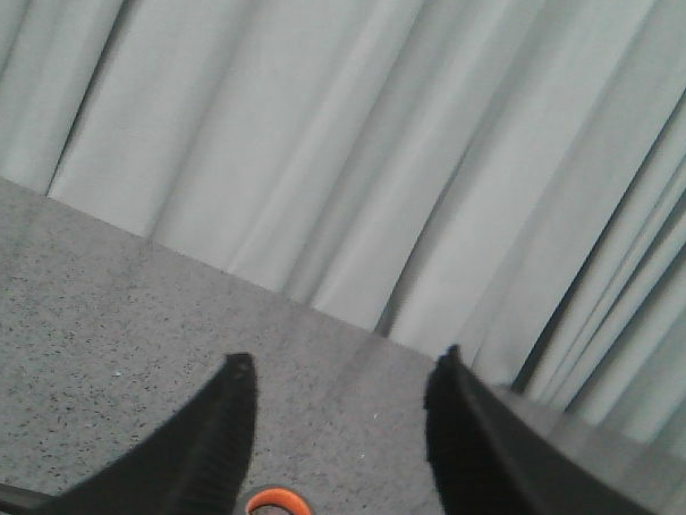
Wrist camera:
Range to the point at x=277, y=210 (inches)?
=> 24.8 inches
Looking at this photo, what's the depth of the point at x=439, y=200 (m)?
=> 0.680 meters
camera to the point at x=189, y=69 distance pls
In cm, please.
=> 55.9 centimeters
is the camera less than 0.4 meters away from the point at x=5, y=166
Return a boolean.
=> false
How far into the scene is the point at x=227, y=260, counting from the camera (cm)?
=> 65.1 centimeters
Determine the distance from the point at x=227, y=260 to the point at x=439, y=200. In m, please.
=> 0.264 meters
